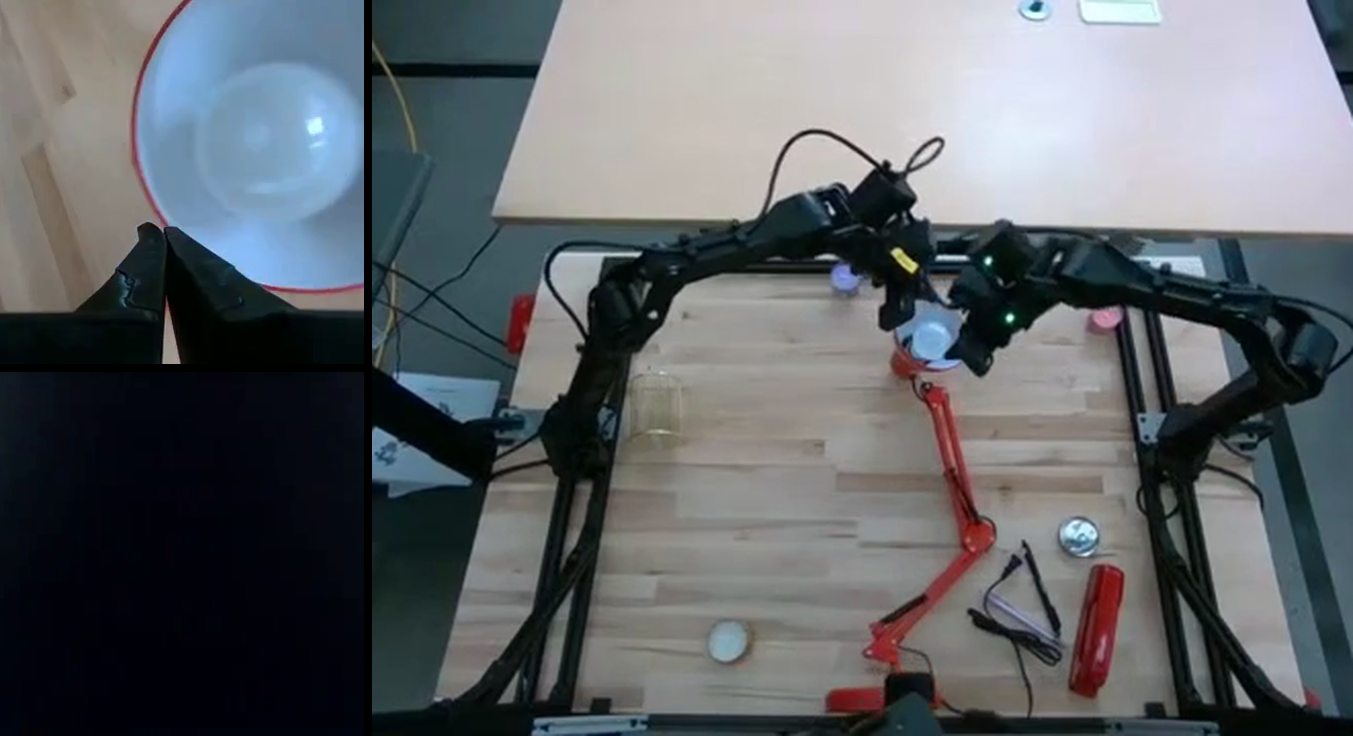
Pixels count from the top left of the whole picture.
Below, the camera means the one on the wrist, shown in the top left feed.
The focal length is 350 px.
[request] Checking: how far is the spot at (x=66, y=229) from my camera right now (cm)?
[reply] roughly 30.5 cm
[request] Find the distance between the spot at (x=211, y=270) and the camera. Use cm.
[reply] roughly 7.6 cm
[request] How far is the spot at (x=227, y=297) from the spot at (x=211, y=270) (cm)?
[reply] roughly 1.2 cm
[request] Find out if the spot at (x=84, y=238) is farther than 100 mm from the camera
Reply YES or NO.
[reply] YES
